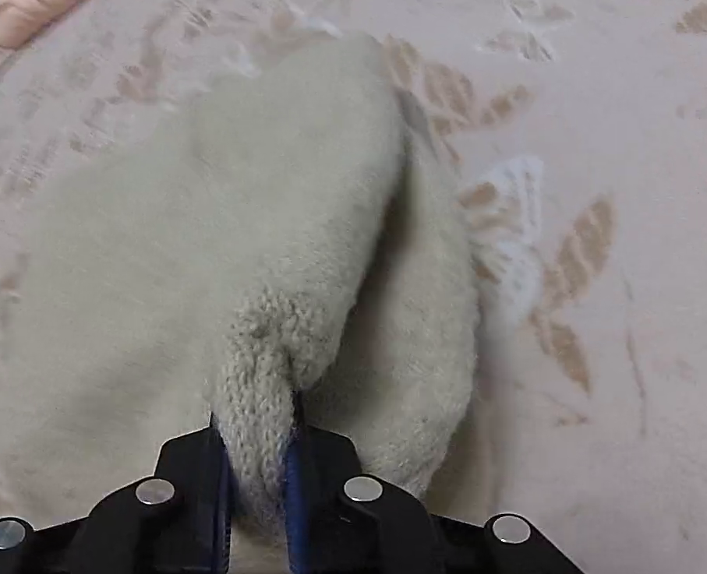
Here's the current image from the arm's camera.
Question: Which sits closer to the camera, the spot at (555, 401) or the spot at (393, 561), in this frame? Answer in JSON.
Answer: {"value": "spot at (393, 561)"}

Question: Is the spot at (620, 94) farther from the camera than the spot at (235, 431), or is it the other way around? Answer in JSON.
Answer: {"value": "spot at (620, 94)"}

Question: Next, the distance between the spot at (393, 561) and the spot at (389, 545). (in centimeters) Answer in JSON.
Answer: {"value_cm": 0.3}

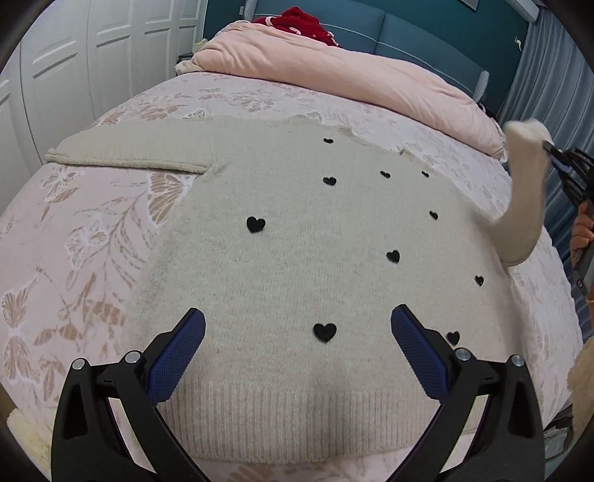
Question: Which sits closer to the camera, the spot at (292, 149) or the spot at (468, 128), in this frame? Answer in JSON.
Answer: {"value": "spot at (292, 149)"}

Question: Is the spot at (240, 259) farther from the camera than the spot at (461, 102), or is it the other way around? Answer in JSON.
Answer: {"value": "spot at (461, 102)"}

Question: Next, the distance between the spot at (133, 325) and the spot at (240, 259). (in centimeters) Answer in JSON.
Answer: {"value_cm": 11.8}

